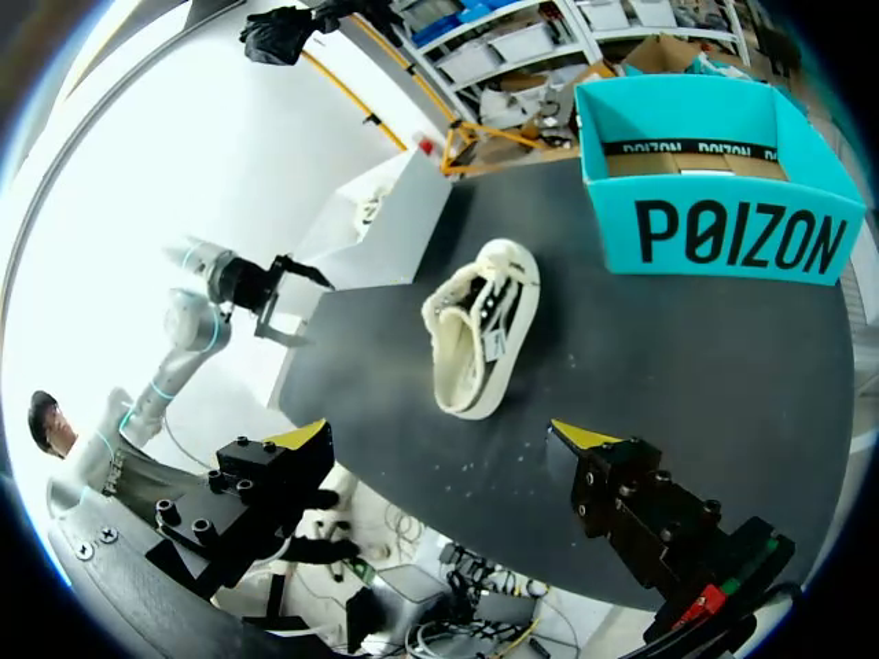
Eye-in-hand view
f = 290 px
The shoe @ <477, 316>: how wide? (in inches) 5.4 inches
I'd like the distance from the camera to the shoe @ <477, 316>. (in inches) 12.6 inches
